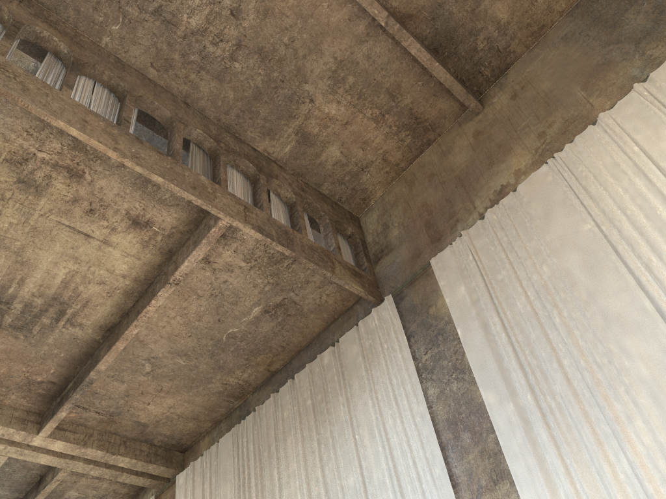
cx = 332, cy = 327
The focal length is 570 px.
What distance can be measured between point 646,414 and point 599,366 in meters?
0.86

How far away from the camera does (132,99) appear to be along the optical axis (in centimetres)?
914

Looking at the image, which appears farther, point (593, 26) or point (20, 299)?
point (20, 299)

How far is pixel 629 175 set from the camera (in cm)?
777

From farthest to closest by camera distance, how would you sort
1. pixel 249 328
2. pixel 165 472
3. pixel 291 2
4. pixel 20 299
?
pixel 165 472 → pixel 249 328 → pixel 20 299 → pixel 291 2

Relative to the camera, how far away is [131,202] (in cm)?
924

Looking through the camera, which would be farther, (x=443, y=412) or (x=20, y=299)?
(x=20, y=299)

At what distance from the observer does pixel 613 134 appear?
8.27 meters

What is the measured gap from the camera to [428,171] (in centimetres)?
1157

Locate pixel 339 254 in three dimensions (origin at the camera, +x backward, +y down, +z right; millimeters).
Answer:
(-11013, -1395, 132)

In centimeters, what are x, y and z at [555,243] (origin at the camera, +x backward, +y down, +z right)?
(-832, -121, 323)

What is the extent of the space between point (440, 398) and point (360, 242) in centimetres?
436

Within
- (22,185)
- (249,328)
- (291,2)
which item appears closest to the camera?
(22,185)

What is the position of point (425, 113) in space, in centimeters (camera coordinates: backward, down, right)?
(-1126, -421, 183)

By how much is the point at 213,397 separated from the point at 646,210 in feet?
31.6

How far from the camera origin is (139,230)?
9.67 m

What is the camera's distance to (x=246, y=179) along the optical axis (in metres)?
11.0

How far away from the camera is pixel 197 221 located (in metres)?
9.71

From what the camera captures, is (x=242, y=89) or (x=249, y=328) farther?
(x=249, y=328)

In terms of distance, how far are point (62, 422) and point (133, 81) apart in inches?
308

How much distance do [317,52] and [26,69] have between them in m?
6.08

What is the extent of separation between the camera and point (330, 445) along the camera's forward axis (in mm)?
10395

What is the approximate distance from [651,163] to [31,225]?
367 inches
